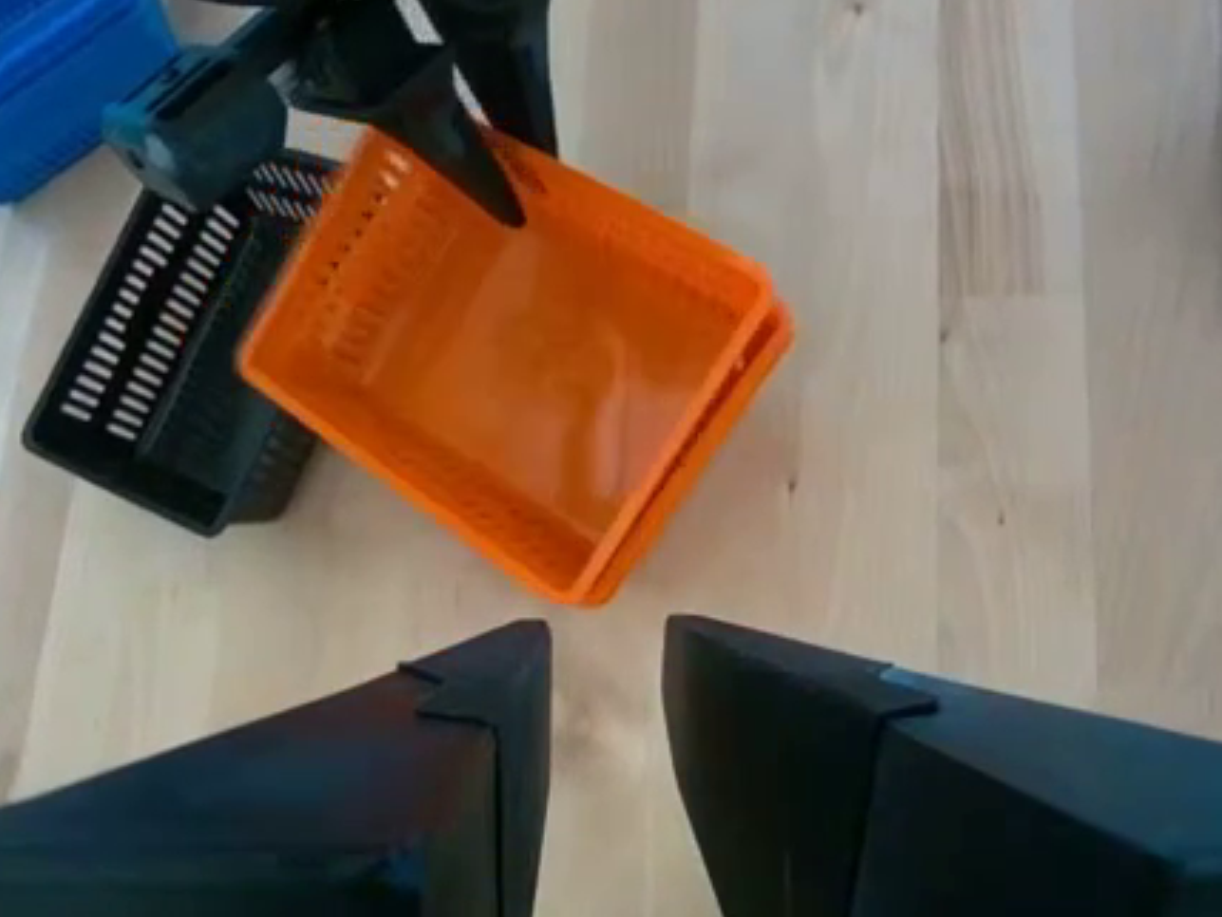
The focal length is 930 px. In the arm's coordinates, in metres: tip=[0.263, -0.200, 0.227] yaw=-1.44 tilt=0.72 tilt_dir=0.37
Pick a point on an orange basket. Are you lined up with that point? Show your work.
Orange basket: pixel (525, 363)
Spot straight below the gripper: (680, 788)
Error right in the picture ≈ -0.051 m
Error up in the picture ≈ 0.162 m
Picture right, in the arm's axes = (cos(yaw), sin(yaw)) = (cos(-1.44), sin(-1.44)) = (0.130, -0.991)
Picture up, in the arm's axes = (-sin(yaw), cos(yaw)) = (0.991, 0.130)
Move = error right · picture right + error up · picture up = -0.051 · (0.130, -0.991) + 0.162 · (0.991, 0.130) = (0.154, 0.072) m
Goal = tip + move = (0.263, -0.200) + (0.154, 0.072) = (0.417, -0.128) m
Length of the move = √(0.154² + 0.072²) = 0.170 m
Lined up (within 0.02 m)? 0.170 ≥ 0.02, so no
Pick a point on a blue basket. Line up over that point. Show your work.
Blue basket: pixel (64, 41)
Spot straight below the gripper: (680, 788)
Error right in the picture ≈ -0.253 m
Error up in the picture ≈ 0.323 m
Picture right, in the arm's axes = (cos(yaw), sin(yaw)) = (cos(-1.44), sin(-1.44)) = (0.130, -0.991)
Picture up, in the arm's axes = (-sin(yaw), cos(yaw)) = (0.991, 0.130)
Move = error right · picture right + error up · picture up = -0.253 · (0.130, -0.991) + 0.323 · (0.991, 0.130) = (0.287, 0.293) m
Goal = tip + move = (0.263, -0.200) + (0.287, 0.293) = (0.550, 0.093) m
Length of the move = √(0.287² + 0.293²) = 0.410 m
Lined up already (within 0.02 m)? 0.410 ≥ 0.02, so no
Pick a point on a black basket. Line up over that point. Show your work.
Black basket: pixel (152, 425)
Spot straight below the gripper: (680, 788)
Error right in the picture ≈ -0.223 m
Error up in the picture ≈ 0.157 m
Picture right, in the arm's axes = (cos(yaw), sin(yaw)) = (cos(-1.44), sin(-1.44)) = (0.130, -0.991)
Picture up, in the arm's axes = (-sin(yaw), cos(yaw)) = (0.991, 0.130)
Move = error right · picture right + error up · picture up = -0.223 · (0.130, -0.991) + 0.157 · (0.991, 0.130) = (0.127, 0.241) m
Goal = tip + move = (0.263, -0.200) + (0.127, 0.241) = (0.390, 0.041) m
Length of the move = √(0.127² + 0.241²) = 0.272 m
Lined up already (within 0.02 m)? 0.272 ≥ 0.02, so no
